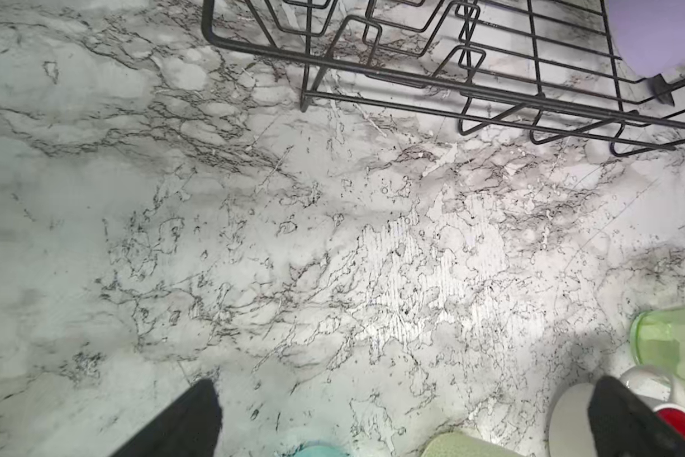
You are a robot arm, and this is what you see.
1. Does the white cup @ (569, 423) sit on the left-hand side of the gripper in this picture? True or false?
False
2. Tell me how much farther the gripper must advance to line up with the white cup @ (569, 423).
Around 4.9 inches to go.
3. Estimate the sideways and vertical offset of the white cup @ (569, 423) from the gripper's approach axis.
Move 5.4 inches to the right and 8.1 inches down.
